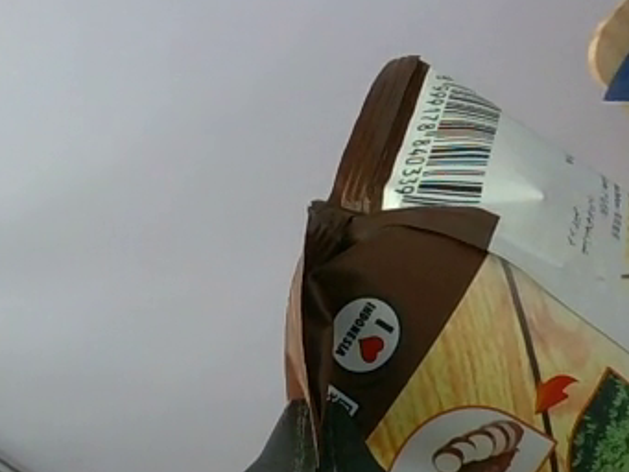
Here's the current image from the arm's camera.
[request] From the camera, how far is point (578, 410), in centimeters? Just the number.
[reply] 16.1
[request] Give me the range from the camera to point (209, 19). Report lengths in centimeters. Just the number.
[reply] 75.0
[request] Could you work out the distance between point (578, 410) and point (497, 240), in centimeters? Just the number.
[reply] 4.3
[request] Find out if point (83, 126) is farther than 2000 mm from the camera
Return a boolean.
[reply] false
